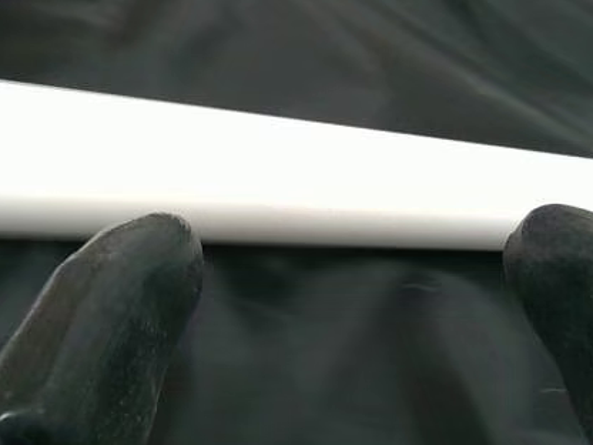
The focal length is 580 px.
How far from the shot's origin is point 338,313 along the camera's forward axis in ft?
0.49

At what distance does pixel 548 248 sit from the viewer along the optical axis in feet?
0.28

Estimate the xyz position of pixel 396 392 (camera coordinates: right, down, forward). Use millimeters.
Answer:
(24, 40, 137)

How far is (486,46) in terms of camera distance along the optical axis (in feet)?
1.00

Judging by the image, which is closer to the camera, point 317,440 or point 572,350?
point 572,350

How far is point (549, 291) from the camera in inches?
3.35

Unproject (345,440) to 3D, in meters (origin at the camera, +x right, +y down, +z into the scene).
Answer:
(0.011, 0.047, 0.127)

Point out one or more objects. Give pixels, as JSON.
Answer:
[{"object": "leg", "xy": [278, 171]}]

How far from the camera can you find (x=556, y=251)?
0.274 ft

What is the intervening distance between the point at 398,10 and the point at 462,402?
0.790 ft

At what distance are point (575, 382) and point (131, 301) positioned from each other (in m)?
0.06

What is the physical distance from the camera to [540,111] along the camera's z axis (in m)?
0.26

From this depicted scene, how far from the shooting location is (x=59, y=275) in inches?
2.84

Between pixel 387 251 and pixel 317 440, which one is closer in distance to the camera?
pixel 317 440

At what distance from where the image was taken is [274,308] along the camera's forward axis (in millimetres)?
147

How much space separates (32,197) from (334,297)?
0.08 m

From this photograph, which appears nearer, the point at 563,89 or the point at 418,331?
the point at 418,331

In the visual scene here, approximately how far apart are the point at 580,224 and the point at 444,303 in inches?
3.10
